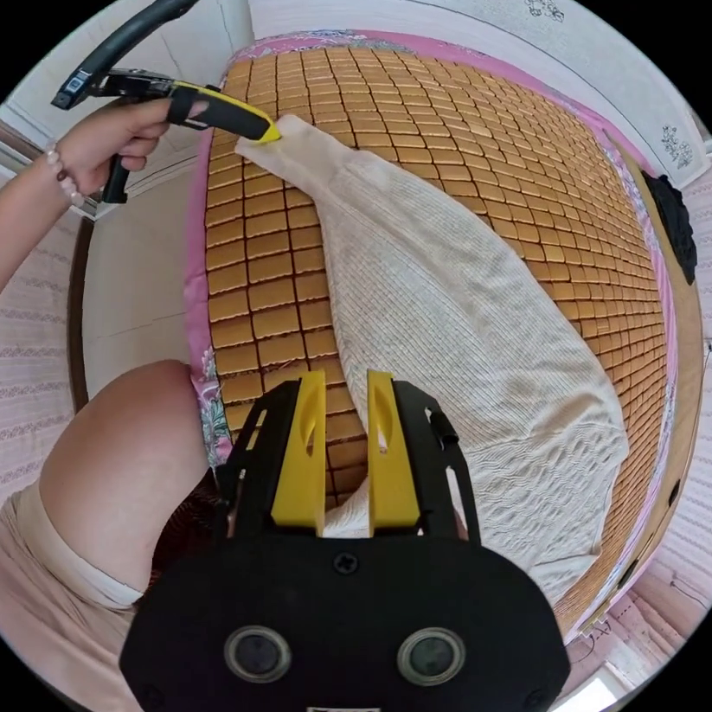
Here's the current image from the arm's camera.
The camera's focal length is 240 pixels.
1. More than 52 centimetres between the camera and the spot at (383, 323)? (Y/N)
N
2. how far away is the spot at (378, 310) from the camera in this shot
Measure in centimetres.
about 22.7 centimetres
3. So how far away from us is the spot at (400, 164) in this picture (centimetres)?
about 23.8 centimetres
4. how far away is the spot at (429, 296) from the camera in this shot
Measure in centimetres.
about 23.2 centimetres
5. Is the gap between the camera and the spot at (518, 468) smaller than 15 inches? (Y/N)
Y
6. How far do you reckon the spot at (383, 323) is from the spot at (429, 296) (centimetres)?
about 5.5 centimetres
